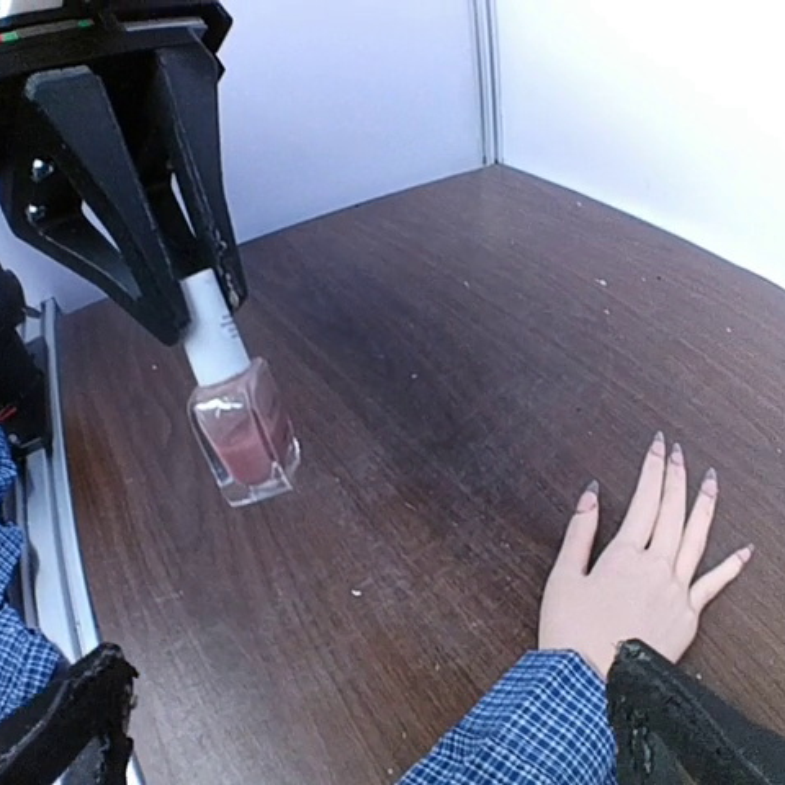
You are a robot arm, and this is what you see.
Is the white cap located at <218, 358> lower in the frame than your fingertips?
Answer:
No
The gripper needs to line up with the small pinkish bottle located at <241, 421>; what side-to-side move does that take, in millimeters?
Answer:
Left 34 mm
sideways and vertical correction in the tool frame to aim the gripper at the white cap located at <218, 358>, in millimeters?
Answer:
Left 41 mm; up 35 mm
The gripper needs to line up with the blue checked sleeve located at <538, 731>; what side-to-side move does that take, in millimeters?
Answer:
Right 68 mm
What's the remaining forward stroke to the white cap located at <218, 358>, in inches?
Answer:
About 3.0 in
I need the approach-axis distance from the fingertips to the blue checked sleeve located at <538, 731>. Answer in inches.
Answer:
About 2.0 in
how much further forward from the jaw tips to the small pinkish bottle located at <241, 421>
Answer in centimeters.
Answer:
About 6.7 cm
